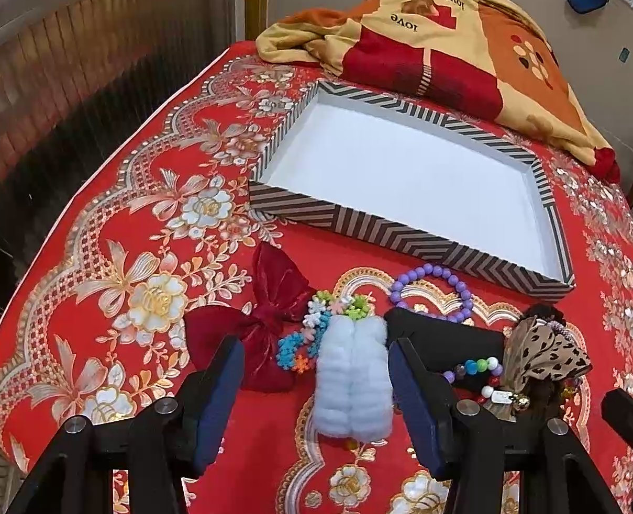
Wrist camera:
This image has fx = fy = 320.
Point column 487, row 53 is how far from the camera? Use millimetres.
471 mm

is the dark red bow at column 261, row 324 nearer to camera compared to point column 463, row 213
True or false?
true

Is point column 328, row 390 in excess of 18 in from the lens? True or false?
false

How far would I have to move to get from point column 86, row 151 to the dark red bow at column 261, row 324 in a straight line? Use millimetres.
420 mm

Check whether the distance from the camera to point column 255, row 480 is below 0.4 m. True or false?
true

